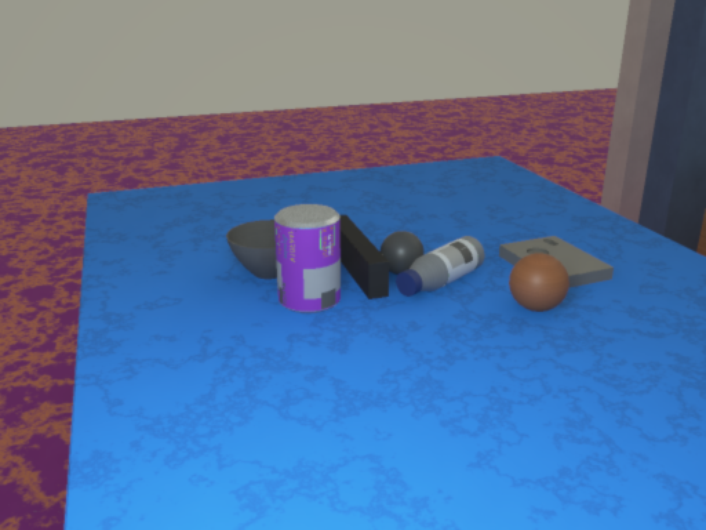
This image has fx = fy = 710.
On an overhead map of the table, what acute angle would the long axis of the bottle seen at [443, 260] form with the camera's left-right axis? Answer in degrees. around 47°
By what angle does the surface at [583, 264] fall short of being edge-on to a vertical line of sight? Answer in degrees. around 90°
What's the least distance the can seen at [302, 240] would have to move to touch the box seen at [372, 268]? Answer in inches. around 1.2 in
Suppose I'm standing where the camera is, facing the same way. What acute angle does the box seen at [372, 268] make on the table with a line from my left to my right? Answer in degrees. around 73°
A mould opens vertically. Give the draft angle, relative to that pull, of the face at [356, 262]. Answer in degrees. around 1°
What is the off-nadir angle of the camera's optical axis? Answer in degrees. around 67°
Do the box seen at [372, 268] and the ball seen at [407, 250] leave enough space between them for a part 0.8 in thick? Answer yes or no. no
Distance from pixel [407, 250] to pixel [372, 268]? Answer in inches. around 2.7 in
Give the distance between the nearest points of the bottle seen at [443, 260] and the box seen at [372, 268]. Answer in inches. around 0.3 in
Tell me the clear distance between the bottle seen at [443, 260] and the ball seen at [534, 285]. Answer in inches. around 2.7 in
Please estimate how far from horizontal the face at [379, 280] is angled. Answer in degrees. around 90°
